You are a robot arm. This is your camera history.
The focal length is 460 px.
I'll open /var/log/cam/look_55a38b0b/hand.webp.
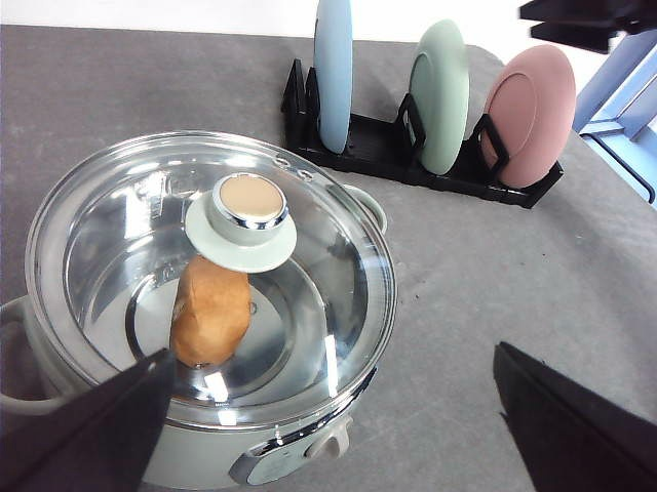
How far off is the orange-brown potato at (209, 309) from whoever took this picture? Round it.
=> It's roughly 33 cm from the lens.
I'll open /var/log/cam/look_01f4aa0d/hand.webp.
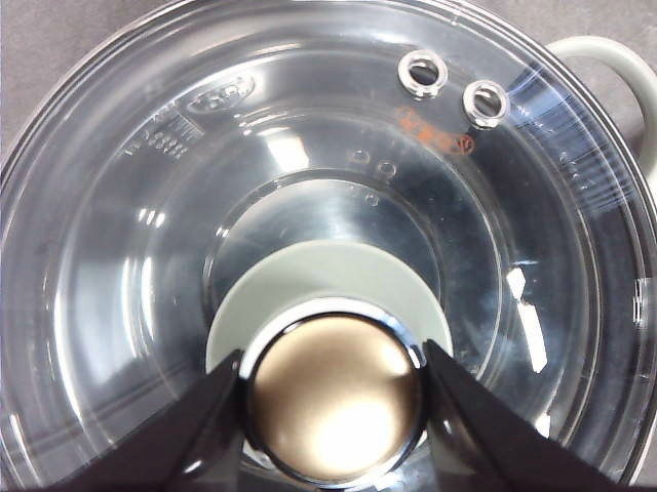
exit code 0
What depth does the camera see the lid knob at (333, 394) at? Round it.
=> About 11 cm from the camera.
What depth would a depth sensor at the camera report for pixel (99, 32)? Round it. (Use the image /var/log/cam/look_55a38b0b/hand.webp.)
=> The depth is 66 cm.
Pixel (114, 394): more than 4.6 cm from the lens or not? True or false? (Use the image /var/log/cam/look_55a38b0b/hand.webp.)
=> true
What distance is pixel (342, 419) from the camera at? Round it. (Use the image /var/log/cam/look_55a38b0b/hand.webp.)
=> The depth is 31 cm.
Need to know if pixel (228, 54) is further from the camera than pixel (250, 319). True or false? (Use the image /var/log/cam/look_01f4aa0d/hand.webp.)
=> true
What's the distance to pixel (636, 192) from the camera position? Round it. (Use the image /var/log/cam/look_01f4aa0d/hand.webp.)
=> Roughly 17 cm.
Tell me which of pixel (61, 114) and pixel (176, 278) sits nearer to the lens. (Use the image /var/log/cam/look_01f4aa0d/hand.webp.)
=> That would be pixel (61, 114).
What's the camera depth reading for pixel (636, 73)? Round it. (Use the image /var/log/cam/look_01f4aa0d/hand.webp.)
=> 18 cm.
